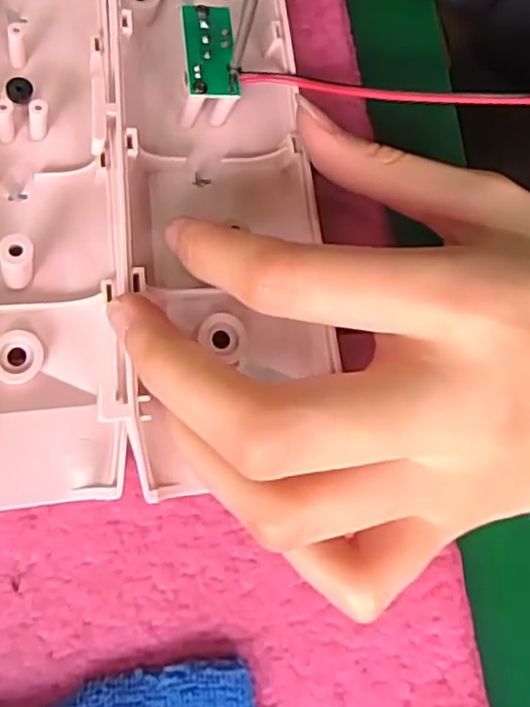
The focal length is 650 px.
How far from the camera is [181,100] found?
0.18 metres

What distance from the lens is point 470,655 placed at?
17.6 centimetres

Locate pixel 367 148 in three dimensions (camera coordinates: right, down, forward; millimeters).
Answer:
(26, -53, 163)

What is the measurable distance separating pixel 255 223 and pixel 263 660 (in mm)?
103

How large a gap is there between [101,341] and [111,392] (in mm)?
31

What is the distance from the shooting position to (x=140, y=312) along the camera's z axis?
13.9cm

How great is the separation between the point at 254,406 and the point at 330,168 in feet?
0.25

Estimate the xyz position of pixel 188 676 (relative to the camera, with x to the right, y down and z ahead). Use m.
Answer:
(-0.018, 0.067, 0.165)

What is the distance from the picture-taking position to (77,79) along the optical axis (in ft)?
0.59

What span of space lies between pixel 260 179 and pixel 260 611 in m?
0.11

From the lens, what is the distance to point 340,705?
17.3 cm

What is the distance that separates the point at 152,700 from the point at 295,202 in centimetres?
12.1

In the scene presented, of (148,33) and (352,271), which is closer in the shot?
(352,271)

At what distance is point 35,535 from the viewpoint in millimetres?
171

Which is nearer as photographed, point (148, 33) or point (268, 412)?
point (268, 412)

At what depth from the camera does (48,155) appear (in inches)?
6.99

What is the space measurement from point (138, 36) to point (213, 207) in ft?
0.20

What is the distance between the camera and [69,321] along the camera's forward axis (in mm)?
175

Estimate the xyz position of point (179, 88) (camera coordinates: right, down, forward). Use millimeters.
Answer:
(-26, -80, 182)

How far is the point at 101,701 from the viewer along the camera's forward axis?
6.43 inches
